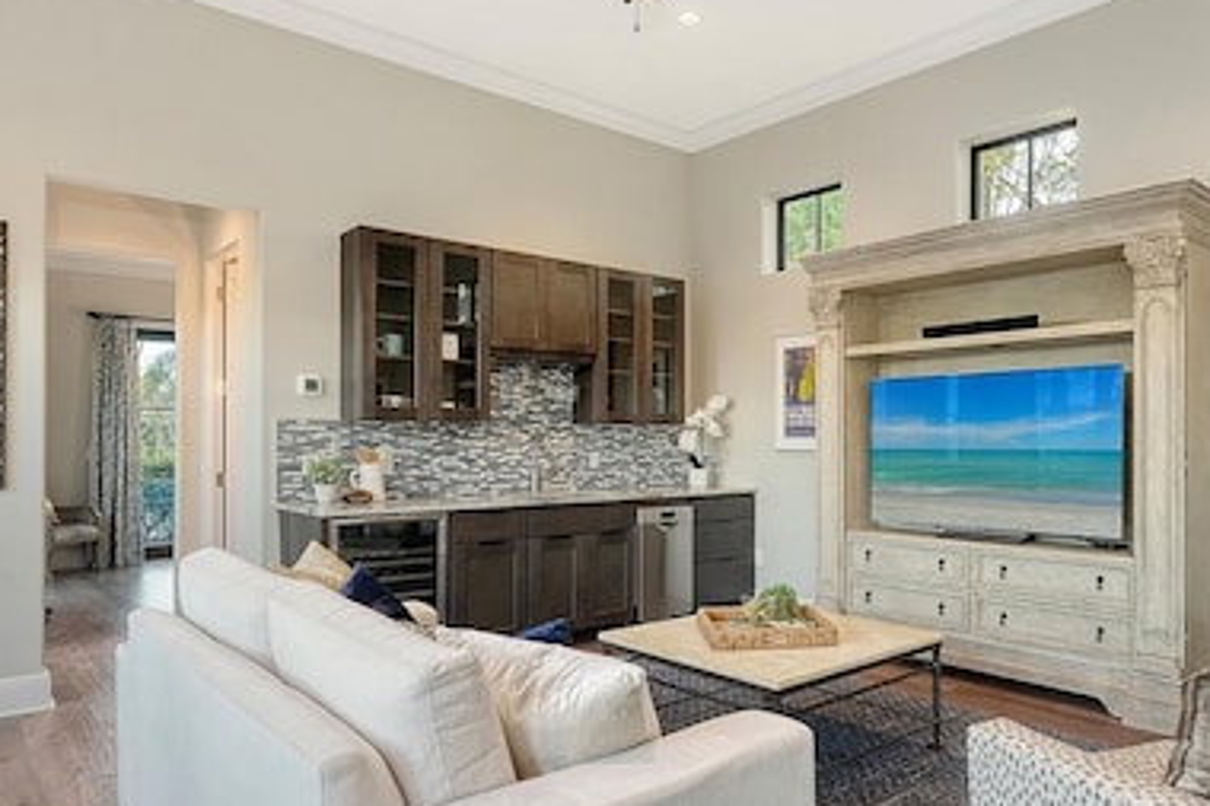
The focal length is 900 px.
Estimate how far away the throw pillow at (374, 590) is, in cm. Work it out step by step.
Endpoints: (343, 583), (416, 619)
Real size ≈ 22.4 cm
Apparent size = sqrt((416 - 343)^2 + (619 - 583)^2) = 81 px
Distance from the camera = focal length * real size / apparent size = 900 * 22.4 / 81 = 248.9 cm
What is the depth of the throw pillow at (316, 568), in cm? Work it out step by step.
Endpoints: (279, 568), (354, 572)
Real size ≈ 23.9 cm
Apparent size = sqrt((354 - 279)^2 + (572 - 568)^2) = 75 px
Distance from the camera = focal length * real size / apparent size = 900 * 23.9 / 75 = 286.8 cm
